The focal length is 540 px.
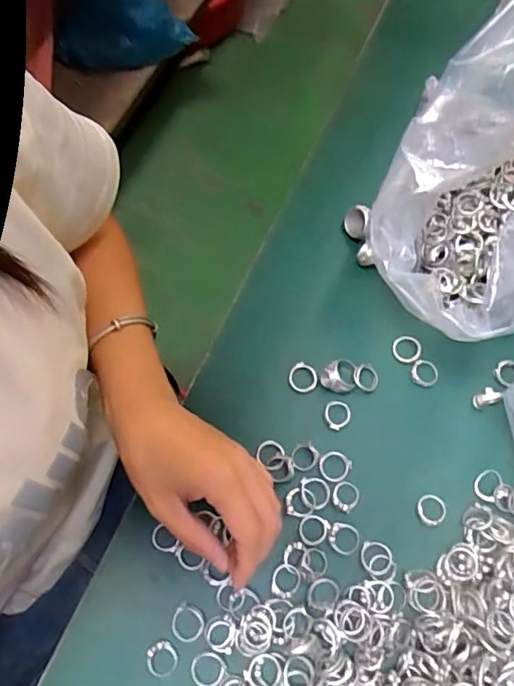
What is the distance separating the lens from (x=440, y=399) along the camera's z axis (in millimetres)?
426

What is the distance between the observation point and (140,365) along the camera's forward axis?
369 mm

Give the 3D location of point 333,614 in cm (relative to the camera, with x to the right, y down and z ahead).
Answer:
(5.3, 18.6, 37.0)

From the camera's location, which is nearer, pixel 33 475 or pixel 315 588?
pixel 33 475

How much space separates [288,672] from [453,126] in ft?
1.215

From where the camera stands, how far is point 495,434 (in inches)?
16.37

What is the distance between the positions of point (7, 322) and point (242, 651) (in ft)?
0.873

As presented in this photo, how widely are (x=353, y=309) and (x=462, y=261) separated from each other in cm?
9.3

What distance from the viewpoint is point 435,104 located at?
340 millimetres

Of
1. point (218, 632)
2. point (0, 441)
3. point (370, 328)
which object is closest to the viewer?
point (0, 441)

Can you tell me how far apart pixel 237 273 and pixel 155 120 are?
1.491ft

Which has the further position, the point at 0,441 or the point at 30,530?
the point at 30,530

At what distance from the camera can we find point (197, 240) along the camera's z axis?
1278 millimetres

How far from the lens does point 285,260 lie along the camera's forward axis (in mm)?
466

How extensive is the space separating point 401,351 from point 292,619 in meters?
0.216

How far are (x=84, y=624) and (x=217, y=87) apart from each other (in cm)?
130.9

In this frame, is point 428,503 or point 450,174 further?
point 428,503

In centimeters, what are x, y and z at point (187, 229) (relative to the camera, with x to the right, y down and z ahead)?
(-16.4, -26.7, 127.9)

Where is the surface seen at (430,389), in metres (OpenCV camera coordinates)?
(0.138, 0.037, 0.427)

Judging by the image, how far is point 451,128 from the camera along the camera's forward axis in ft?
1.117

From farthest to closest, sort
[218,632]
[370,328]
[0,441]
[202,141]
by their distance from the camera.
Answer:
[202,141] → [370,328] → [218,632] → [0,441]

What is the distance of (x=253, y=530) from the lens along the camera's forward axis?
0.309m

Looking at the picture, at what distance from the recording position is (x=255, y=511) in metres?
0.313
